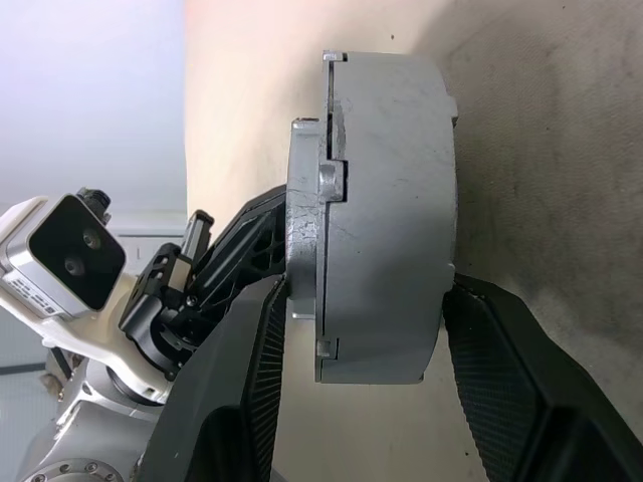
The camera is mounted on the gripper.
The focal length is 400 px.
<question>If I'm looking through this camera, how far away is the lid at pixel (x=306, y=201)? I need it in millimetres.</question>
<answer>93 mm</answer>
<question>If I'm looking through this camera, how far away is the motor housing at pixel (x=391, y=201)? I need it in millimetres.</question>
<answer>79 mm</answer>
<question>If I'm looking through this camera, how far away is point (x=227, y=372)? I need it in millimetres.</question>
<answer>65 mm</answer>
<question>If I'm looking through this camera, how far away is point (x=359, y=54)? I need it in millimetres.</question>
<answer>94 mm</answer>
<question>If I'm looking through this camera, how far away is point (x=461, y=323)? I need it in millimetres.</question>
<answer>83 mm</answer>
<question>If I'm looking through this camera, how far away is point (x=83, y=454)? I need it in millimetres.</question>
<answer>186 mm</answer>
